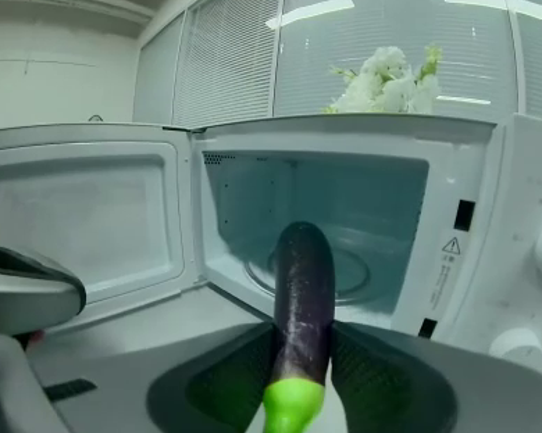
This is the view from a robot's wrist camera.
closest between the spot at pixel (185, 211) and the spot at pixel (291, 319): the spot at pixel (291, 319)
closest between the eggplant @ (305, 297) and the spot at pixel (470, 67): the eggplant @ (305, 297)
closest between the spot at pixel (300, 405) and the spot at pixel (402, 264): the spot at pixel (300, 405)
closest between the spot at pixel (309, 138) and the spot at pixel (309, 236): the spot at pixel (309, 236)
